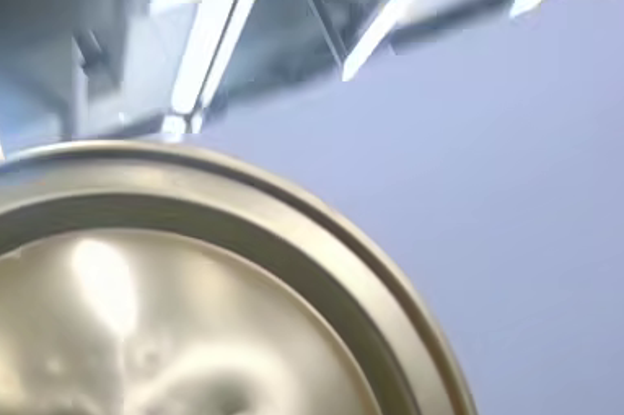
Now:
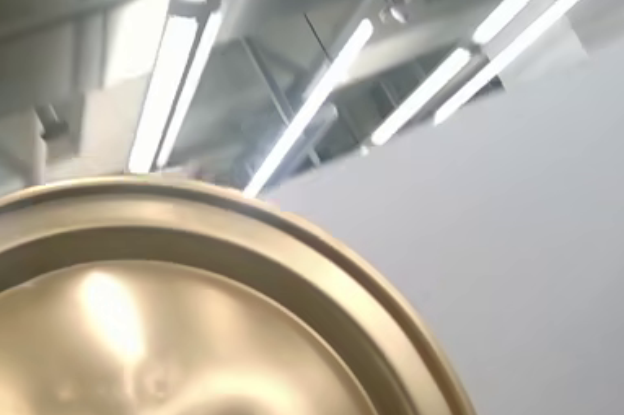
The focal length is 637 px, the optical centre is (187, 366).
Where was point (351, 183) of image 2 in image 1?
[464, 57]
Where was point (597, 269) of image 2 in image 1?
out of view
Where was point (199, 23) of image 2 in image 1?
out of view
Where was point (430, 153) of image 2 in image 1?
[568, 25]
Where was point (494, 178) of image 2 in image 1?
out of view
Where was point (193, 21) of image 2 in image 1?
out of view
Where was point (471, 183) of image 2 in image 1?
[618, 65]
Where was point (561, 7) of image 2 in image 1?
out of view
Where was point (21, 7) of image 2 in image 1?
out of view
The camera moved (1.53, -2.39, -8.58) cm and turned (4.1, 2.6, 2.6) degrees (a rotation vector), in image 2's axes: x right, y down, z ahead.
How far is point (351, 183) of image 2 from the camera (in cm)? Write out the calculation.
In image 1: (464, 57)
Lens distortion: small
Without the rotation = (464, 57) rotated by (-4.1, -2.6, -2.6) degrees = (410, 105)
Shift in y = 105 − 183 = -78 px
Pixels from centre = 105 − 366 = -261 px
Depth = (focal length × move down − pixels from centre × move ahead) ÷ shift = (637 × (-2.39) − (-261) × (-8.58)) ÷ (-78) = (-1522.43 − 2239.38) ÷ (-78) = -3761.81 ÷ (-78) = 48.2 cm
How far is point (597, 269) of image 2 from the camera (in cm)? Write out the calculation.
In image 1: out of view, so can't triangulate
Depth ≈ 50.1 cm
